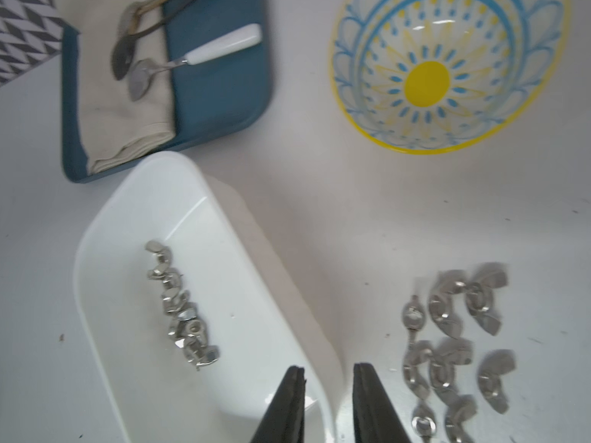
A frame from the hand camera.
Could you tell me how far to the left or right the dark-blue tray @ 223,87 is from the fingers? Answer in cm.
left 8.3 centimetres

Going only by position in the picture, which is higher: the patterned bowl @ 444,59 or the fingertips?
the patterned bowl @ 444,59

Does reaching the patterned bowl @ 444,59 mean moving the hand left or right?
right

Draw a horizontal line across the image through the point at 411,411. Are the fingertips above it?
yes

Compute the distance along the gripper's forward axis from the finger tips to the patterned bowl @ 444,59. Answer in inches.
approx. 5.7 inches

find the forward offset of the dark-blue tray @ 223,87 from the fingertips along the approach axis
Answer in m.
approx. 0.219 metres

